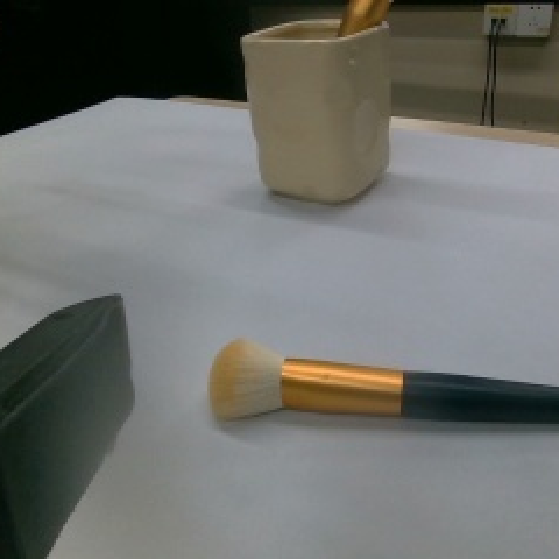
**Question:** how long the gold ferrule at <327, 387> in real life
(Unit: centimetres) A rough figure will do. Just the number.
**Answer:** 4

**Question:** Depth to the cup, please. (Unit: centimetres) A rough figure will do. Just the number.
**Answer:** 30

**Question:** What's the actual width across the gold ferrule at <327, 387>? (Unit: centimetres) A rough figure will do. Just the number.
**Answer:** 2

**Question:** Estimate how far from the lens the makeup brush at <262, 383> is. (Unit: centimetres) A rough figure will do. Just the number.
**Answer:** 19

